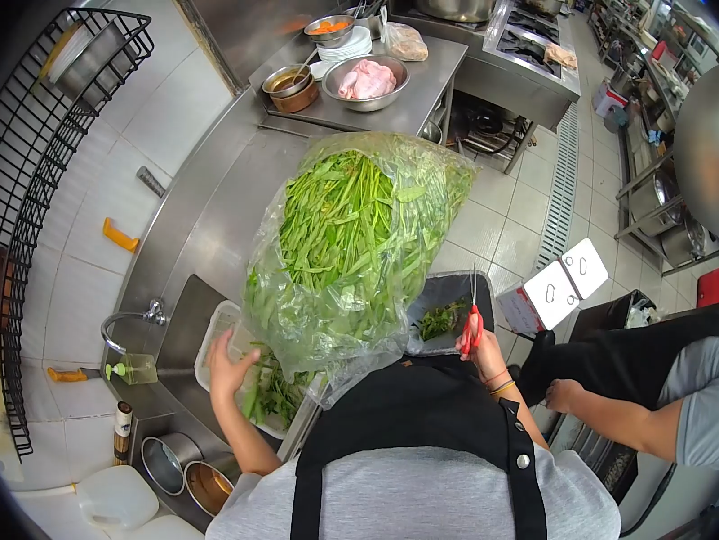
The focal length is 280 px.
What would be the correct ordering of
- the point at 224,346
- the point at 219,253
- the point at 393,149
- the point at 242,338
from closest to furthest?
the point at 224,346
the point at 393,149
the point at 219,253
the point at 242,338

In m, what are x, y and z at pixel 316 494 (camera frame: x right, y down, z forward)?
(-0.039, 0.190, 0.176)

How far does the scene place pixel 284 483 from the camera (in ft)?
0.676

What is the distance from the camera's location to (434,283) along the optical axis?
3.038 ft

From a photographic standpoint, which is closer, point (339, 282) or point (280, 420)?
point (339, 282)

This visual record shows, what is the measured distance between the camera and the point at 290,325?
0.505 meters

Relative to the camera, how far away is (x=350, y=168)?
0.527 m

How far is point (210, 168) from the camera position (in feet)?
2.259

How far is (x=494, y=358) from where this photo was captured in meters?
0.386

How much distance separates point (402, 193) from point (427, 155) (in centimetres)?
11.9

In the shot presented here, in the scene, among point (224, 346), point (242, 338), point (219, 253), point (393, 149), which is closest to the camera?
point (224, 346)

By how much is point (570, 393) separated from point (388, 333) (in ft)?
1.564

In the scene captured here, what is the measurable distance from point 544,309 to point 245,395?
3.742 feet

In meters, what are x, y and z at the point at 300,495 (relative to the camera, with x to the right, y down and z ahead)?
(-0.055, 0.197, 0.179)

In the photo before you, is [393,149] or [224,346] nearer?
[224,346]

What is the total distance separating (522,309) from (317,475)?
118.3 cm

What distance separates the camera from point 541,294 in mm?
982

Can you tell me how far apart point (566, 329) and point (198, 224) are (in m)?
1.753

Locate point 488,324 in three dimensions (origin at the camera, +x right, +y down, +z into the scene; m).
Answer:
(0.440, 0.186, 0.860)

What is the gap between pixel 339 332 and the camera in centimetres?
51.7

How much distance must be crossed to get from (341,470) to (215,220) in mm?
727

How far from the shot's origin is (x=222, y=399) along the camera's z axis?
363 millimetres
